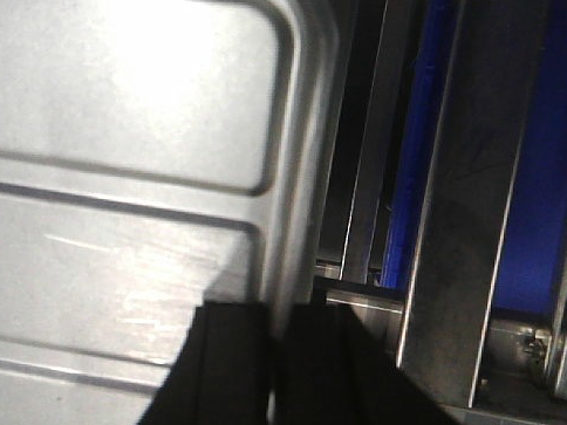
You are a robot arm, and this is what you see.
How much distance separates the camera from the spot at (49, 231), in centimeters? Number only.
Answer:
11.8
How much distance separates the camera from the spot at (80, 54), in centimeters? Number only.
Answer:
10.9
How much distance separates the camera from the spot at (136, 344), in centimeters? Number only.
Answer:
12.4
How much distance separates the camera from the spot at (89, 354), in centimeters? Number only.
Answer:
12.5
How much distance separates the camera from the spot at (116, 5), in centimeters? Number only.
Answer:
10.7
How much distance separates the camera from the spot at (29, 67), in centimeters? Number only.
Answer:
11.1
